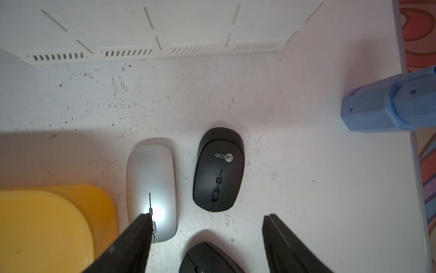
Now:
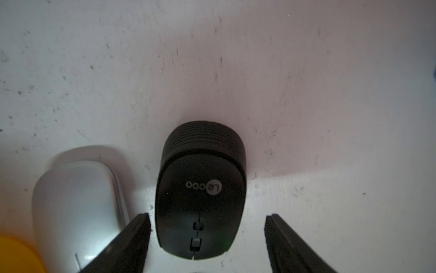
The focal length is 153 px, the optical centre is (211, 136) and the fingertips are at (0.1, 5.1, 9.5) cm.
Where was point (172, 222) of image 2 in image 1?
[203, 179]
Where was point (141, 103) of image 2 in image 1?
[190, 117]
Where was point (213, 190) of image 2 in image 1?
[228, 159]
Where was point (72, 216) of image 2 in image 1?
[149, 172]
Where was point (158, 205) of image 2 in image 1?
[198, 167]
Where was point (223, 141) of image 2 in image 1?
[234, 137]
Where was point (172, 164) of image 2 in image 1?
[209, 144]
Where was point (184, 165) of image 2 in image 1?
[214, 145]
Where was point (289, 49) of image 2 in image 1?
[266, 98]
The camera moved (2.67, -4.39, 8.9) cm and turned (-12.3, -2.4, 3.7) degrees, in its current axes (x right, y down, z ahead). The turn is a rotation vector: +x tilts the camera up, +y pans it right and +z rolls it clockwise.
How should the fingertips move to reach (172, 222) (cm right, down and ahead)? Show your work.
In image 1: (203, 179)
Lens distortion: small
Corrected for the turn = (203, 179) rotated by (12.3, 2.4, -3.7) degrees = (211, 145)
Parallax in y = 145 - 222 = -77 px
Pixels from centre = 145 - 136 = 9 px
Depth = (focal length × move down - pixels from centre × move ahead) / parallax = (153 × (-4.39) - 9 × 8.9) / (-77) = (-671.67 - 80.1) / (-77) = -751.77 / (-77) = 9.8 cm
Right of the camera ≈ -2.5 cm
Down from the camera ≈ 5.1 cm
Offset = (right, down, depth) - fingertips = (-2.5, 5.1, 9.8) - (0.1, 5.1, 9.5) = (-2.6, 0.0, 0.3) cm
Between the fingers? maybe
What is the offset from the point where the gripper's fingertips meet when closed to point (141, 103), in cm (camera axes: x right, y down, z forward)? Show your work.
In image 1: (190, 117)
Lens distortion: small
Corrected for the turn = (190, 117) rotated by (12.3, 2.4, -3.7) degrees = (193, 84)
Parallax in x = 193 - 141 = 52 px
Pixels from centre = 193 - 211 = -18 px
Depth = (focal length × move right - pixels from centre × move ahead) / parallax = (153 × 2.67 - (-18) × 8.9) / 52 = (408.51 - (-160.2)) / 52 = 568.71 / 52 = 10.9 cm
Right of the camera ≈ -4.9 cm
Down from the camera ≈ -2.2 cm
Offset = (right, down, depth) - fingertips = (-4.9, -2.2, 10.9) - (0.1, 5.1, 9.5) = (-5.0, -7.3, 1.4) cm
Between the fingers? no
